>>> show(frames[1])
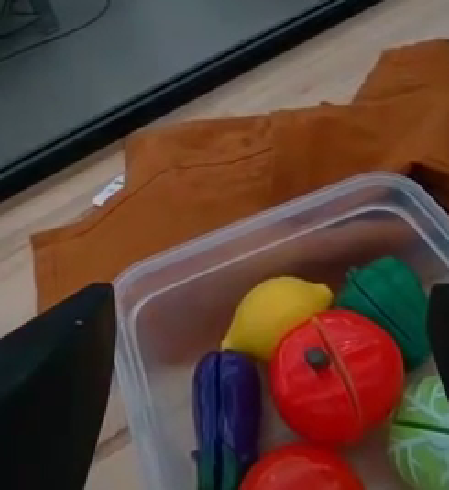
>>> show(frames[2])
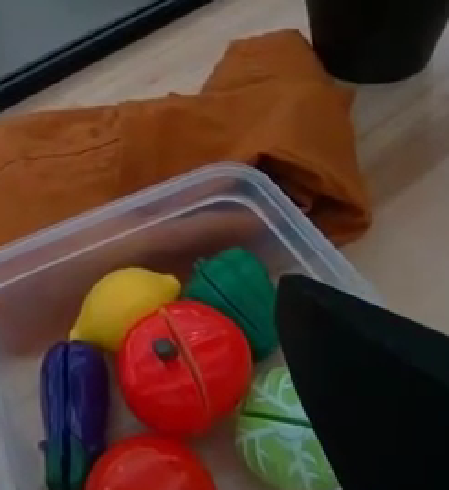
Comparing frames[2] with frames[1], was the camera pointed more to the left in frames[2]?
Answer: No
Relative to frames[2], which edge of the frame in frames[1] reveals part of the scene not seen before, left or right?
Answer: Left
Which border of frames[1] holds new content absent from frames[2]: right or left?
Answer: Left
